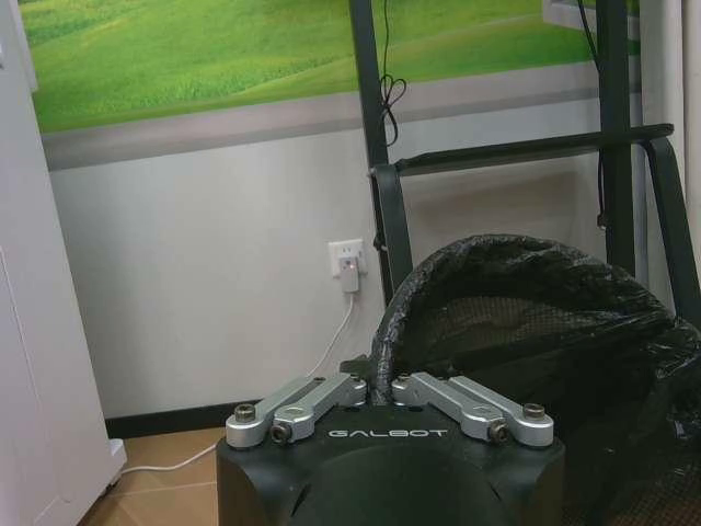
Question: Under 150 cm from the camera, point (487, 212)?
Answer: yes

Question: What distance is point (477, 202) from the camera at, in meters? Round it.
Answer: around 0.85 m

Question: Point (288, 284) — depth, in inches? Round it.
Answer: around 34 in

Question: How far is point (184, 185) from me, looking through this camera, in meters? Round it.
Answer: around 0.84 m

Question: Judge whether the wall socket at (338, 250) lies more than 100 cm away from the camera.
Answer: no

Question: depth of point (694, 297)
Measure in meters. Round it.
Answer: around 0.65 m

